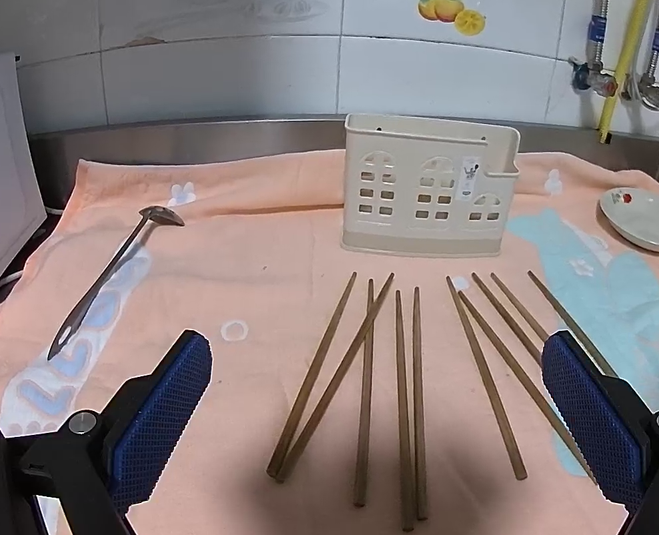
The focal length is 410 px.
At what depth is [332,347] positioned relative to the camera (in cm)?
35.0

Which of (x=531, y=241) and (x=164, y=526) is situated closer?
(x=164, y=526)

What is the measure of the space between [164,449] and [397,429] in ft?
0.754

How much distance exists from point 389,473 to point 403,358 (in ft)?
0.353

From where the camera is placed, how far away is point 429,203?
16.68 inches

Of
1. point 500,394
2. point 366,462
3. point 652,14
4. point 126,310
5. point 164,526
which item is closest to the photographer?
point 164,526

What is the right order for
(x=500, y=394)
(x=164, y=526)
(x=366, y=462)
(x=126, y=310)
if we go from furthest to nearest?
(x=126, y=310) > (x=500, y=394) > (x=366, y=462) > (x=164, y=526)

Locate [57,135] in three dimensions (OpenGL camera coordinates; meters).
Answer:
(-0.400, 0.173, -0.477)

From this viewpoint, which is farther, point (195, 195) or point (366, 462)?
point (195, 195)

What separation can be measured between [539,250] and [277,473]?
1.343 feet

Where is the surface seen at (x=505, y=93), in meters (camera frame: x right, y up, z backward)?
(0.257, 0.253, -0.523)

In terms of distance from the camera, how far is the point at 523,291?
410 mm

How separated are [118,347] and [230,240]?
0.192m

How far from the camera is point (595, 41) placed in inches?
17.45

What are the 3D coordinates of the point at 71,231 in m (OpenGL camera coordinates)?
(-0.347, 0.037, -0.469)

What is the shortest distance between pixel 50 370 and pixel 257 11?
18.14 inches

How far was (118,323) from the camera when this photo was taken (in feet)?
1.126

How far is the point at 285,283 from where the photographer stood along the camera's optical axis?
0.416m

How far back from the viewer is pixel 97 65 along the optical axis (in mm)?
446

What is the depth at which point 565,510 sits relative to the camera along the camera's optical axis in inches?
8.35

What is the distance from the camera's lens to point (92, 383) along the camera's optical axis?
11.75 inches
